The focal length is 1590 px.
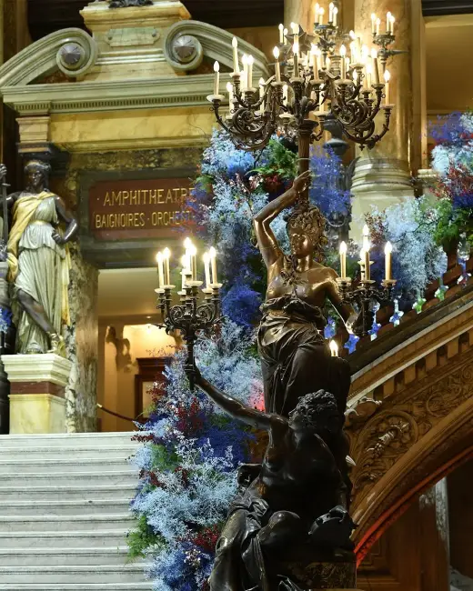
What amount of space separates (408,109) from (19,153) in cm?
471

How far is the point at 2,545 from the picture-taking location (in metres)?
13.6

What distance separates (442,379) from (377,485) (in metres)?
1.02

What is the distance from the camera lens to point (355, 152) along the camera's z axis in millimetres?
18578

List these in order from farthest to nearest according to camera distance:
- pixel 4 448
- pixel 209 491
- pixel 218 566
1. pixel 4 448
2. pixel 209 491
3. pixel 218 566

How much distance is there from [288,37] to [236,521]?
162 inches

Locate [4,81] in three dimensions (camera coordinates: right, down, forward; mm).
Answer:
(-2776, -2559, 19016)

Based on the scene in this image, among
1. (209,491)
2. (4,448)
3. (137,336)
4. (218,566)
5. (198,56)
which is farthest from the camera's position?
(137,336)

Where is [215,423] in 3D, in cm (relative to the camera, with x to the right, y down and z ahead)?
(-17, 103, 1281)

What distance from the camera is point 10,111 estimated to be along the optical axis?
20.2 m

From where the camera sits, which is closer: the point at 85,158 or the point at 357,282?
the point at 357,282

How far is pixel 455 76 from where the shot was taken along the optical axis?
26141 mm

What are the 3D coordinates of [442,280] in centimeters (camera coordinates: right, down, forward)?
(176, -13, 1359)

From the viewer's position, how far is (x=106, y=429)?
25.4m

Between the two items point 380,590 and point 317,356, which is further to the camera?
point 380,590

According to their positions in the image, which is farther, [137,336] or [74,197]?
[137,336]

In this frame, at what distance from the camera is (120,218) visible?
63.1 feet

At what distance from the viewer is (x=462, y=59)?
82.5 feet

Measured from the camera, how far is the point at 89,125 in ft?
62.6

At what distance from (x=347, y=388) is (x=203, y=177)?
5432mm

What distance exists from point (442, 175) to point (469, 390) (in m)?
3.03

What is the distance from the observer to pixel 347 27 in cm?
2041

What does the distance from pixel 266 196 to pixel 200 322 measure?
14.0ft
